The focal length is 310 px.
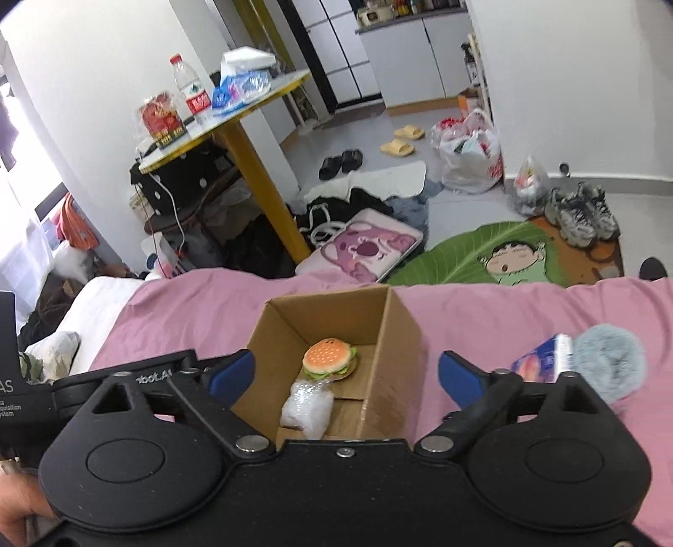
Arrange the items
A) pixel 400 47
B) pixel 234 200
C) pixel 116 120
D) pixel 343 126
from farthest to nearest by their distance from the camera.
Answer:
pixel 343 126, pixel 400 47, pixel 234 200, pixel 116 120

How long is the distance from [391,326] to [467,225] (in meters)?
0.975

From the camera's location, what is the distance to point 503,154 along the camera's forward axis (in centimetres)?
104.3

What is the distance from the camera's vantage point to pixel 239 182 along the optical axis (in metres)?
1.446

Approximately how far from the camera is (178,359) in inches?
5.94

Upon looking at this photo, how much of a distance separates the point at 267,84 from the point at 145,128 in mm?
421

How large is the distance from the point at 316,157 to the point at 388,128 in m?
0.556

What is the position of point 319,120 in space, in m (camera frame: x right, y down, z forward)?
(-0.247, -1.507, 2.713)

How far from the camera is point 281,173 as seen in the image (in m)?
1.633

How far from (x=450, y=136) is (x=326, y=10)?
202.2 cm

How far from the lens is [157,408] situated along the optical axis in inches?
2.98

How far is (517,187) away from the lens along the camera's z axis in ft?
3.237

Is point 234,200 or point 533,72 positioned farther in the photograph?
point 234,200

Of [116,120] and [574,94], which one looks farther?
[116,120]

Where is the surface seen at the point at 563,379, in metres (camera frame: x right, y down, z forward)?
(0.069, 0.032, 0.078)

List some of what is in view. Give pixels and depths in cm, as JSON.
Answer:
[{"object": "pink cushion", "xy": [366, 248], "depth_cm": 104.7}, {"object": "yellow-legged table", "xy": [256, 168], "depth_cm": 88.2}, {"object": "blue tissue pack", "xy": [542, 357], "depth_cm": 22.8}, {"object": "green leaf mat", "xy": [483, 252], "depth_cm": 97.6}, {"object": "open cardboard box", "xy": [399, 332], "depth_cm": 26.5}, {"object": "grey fluffy plush", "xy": [608, 364], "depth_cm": 18.5}]

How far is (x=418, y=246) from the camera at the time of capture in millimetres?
1097

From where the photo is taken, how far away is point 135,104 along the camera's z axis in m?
1.055
